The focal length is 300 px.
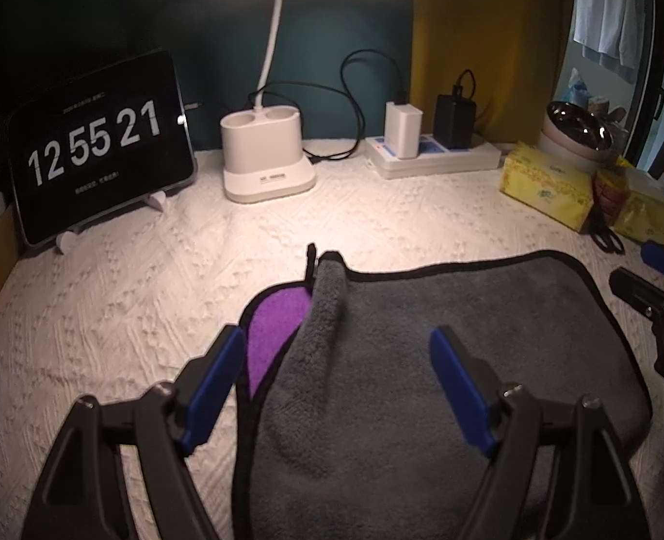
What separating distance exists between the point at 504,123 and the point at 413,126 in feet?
0.672

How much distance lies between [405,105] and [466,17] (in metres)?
0.177

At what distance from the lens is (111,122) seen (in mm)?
242

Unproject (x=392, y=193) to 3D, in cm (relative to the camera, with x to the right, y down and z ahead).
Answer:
(6.6, -8.3, 31.3)

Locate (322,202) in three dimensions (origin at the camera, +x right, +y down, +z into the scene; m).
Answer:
(-0.009, -0.069, 0.298)

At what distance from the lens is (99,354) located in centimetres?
16.9

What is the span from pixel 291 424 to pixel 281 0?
0.338 m

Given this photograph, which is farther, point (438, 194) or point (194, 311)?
point (438, 194)

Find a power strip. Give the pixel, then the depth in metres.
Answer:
[433, 153], 0.335 metres

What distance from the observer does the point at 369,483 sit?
121 millimetres

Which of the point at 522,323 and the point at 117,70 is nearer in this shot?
the point at 522,323

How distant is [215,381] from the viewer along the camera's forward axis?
0.084m

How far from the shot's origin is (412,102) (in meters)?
0.373

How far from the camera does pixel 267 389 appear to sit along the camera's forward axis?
0.160 metres

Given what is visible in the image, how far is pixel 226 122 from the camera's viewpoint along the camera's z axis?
29.4 cm

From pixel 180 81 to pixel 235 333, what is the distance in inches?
13.98

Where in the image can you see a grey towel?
[458, 329]

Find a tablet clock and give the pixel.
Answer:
(98, 148)

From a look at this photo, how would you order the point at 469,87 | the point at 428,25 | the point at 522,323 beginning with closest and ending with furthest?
the point at 522,323 → the point at 428,25 → the point at 469,87

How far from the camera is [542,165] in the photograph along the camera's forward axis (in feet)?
0.905
